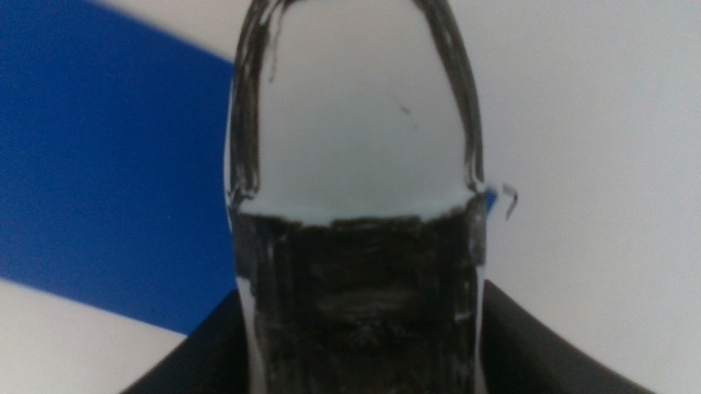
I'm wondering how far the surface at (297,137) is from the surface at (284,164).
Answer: 0.5 cm
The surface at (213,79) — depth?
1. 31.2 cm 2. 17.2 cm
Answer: 2
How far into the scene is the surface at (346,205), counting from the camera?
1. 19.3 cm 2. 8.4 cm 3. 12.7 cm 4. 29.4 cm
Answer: 2
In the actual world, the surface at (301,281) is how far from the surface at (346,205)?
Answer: 1.5 cm
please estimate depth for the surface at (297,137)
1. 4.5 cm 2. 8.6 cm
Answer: 2
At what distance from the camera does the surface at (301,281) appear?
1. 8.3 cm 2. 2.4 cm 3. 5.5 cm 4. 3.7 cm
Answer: 1
